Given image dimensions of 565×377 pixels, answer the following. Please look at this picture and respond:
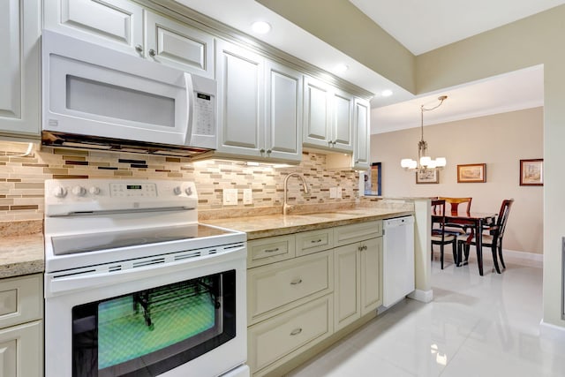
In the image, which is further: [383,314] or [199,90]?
[383,314]

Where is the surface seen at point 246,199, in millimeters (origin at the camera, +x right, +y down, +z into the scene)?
(-286, 85, 2209)

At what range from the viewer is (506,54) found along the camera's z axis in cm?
241

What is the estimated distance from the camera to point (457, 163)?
17.0 feet

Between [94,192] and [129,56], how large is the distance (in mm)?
726

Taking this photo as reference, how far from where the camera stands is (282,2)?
1.65m

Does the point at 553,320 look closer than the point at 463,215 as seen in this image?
Yes

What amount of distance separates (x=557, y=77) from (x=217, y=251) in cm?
280

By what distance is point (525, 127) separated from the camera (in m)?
4.48

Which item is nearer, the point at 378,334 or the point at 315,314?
the point at 315,314

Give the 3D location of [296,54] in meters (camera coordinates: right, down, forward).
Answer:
(0.10, -1.01, 2.08)

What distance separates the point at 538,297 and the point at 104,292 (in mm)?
3893

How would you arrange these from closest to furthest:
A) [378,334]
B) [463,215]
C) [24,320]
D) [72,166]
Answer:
[24,320], [72,166], [378,334], [463,215]

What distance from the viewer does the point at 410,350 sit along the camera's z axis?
1963 millimetres

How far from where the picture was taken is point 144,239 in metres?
1.27

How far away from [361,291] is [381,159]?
473 cm

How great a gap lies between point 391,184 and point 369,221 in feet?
14.0

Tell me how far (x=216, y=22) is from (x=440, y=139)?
202 inches

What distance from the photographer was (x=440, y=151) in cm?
542

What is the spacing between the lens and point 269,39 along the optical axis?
187 centimetres

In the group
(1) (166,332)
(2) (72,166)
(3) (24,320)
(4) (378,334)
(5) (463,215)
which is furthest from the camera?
(5) (463,215)

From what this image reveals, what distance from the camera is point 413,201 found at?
2.88 meters

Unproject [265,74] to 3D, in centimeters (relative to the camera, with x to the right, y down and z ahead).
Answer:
(-12, -81, 196)
